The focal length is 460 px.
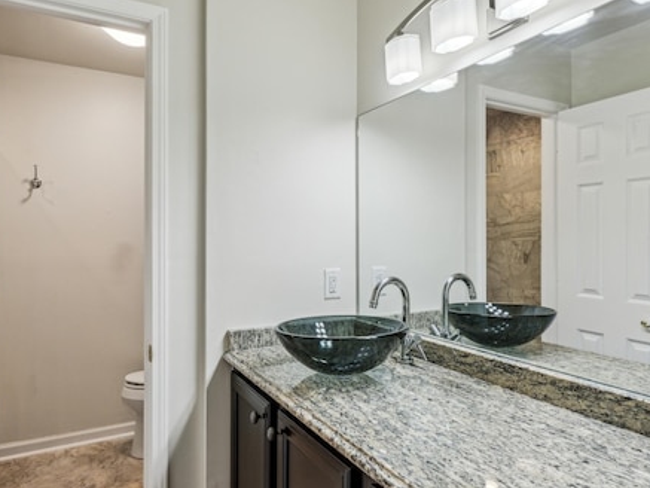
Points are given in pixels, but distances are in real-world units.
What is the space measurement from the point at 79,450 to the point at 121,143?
201cm

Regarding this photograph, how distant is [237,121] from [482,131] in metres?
0.87

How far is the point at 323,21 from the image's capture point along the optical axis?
189cm

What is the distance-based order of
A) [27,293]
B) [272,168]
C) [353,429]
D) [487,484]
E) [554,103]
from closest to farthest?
[487,484], [353,429], [554,103], [272,168], [27,293]

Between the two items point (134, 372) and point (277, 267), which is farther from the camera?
point (134, 372)

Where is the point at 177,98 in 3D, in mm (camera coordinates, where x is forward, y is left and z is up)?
(1629, 529, 520)

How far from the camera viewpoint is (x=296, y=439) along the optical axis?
3.91 feet

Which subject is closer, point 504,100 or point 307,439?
point 307,439

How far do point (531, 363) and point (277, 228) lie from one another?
100 centimetres

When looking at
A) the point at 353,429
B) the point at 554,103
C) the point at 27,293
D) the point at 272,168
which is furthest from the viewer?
the point at 27,293

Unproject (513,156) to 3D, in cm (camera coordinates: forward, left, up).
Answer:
(141, -58, 27)

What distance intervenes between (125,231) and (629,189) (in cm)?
290

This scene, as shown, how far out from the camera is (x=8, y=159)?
9.05ft

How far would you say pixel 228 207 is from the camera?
1688 millimetres

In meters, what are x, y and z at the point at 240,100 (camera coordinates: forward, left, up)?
(1.71, 0.32, 0.54)

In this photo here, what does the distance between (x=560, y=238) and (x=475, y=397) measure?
486 millimetres

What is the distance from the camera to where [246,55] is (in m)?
1.72

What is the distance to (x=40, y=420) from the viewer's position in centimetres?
286

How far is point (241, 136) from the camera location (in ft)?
5.61

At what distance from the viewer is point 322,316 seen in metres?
1.86

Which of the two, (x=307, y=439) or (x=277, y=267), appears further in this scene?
(x=277, y=267)

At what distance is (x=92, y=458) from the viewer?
2.78 m

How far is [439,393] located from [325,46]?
4.66 ft
